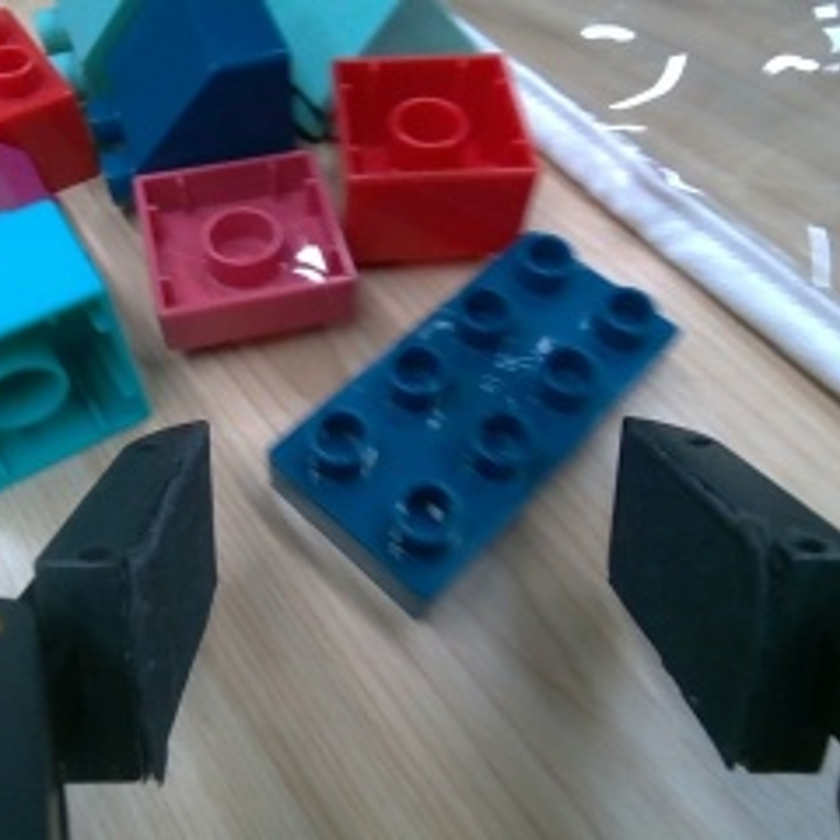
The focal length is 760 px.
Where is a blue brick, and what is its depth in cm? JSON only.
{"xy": [411, 463], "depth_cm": 10.9}
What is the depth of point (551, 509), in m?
0.117
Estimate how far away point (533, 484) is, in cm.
10.8
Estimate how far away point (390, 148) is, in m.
0.131
